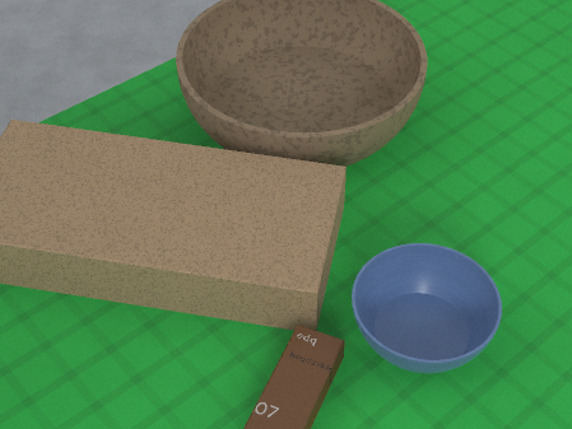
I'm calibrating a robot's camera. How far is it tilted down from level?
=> 47°
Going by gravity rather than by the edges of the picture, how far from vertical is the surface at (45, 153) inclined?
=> 90°
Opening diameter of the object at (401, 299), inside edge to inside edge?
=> 2.6 inches
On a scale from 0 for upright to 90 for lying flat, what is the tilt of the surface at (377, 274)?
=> 21°
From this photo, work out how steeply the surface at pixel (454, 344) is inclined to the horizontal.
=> 0°
